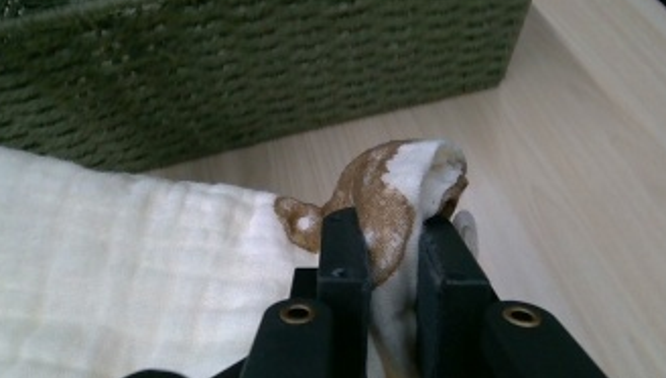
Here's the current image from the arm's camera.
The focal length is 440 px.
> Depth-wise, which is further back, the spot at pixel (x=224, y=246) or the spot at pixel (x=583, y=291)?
The spot at pixel (x=583, y=291), I'd say.
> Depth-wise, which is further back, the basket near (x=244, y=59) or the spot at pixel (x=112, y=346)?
The basket near (x=244, y=59), I'd say.
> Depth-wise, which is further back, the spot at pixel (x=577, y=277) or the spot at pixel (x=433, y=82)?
The spot at pixel (x=433, y=82), I'd say.
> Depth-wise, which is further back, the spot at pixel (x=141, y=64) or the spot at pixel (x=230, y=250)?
The spot at pixel (x=141, y=64), I'd say.
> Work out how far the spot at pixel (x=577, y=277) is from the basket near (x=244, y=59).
About 221 mm apart.
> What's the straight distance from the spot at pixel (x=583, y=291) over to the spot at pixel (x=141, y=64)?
Straight line: 266 mm.
